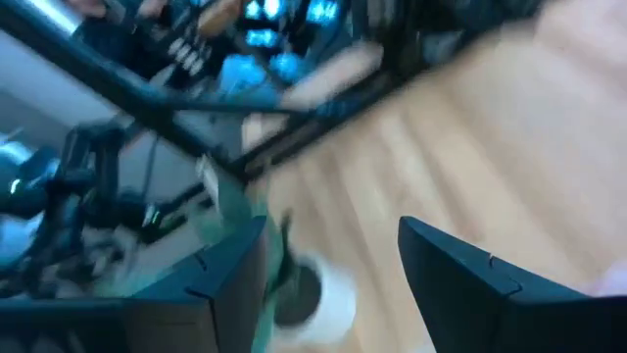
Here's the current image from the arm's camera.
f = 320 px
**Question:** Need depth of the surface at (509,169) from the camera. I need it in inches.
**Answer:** approximately 15.3 inches

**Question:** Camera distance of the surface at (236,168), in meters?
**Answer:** approximately 0.675 meters

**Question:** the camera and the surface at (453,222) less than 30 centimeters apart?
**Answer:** no

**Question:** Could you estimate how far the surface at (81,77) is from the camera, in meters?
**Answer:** approximately 0.549 meters

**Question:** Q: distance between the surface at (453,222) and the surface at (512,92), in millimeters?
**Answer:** approximately 210 millimeters

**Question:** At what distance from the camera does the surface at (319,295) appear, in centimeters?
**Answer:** approximately 35.4 centimeters

